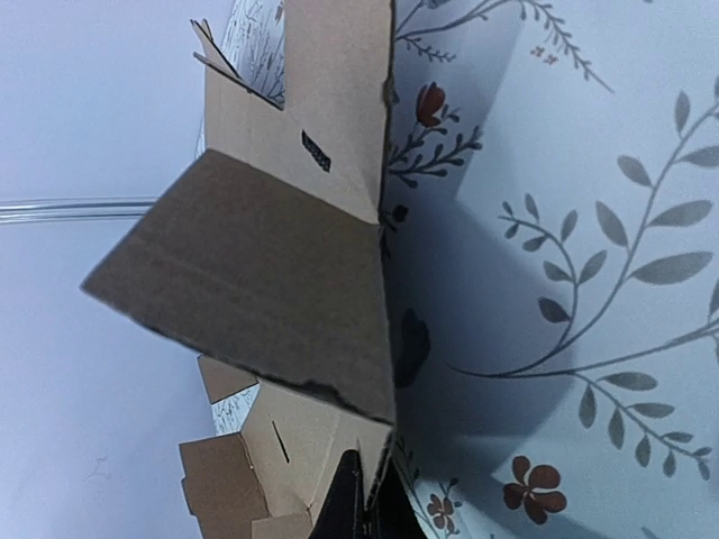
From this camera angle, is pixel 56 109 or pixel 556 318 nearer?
pixel 556 318

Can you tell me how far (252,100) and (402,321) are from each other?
0.140 m

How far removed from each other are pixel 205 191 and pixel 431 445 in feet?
0.276

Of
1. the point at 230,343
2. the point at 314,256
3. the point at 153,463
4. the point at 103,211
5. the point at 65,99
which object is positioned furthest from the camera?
the point at 103,211

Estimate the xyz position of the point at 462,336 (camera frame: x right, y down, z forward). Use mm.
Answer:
(23, 16, 86)

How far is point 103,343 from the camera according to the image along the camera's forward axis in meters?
0.530

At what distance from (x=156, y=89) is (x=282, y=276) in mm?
487

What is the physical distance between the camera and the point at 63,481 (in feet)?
1.342

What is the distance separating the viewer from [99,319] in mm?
540

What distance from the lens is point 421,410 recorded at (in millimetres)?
99

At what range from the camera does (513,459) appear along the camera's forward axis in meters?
0.071

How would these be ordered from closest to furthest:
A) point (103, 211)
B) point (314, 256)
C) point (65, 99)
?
point (314, 256), point (65, 99), point (103, 211)

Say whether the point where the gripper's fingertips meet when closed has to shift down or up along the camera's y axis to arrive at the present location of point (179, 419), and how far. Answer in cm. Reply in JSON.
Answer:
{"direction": "down", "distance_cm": 19.6}

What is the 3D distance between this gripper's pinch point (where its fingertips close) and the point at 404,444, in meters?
0.018

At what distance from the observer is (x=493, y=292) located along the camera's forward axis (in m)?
0.077

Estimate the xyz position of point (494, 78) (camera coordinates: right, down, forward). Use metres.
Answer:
(0.029, -0.041, 0.072)

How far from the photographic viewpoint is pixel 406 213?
0.102m

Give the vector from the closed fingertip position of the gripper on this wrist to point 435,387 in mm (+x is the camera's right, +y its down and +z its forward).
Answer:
(18, -22, 1)

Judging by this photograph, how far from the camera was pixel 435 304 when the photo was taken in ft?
0.307

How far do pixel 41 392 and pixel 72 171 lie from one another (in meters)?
0.364

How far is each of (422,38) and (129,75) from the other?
0.456 m

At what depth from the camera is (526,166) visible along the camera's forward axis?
0.068 metres

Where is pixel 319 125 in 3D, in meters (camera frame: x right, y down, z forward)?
(-0.014, -0.047, 0.121)

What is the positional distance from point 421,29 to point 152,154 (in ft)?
1.870

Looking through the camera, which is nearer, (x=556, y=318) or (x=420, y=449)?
(x=556, y=318)

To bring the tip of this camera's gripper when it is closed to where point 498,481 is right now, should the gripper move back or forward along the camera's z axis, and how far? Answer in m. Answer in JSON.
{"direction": "back", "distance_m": 0.019}

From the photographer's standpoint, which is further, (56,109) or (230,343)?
(56,109)
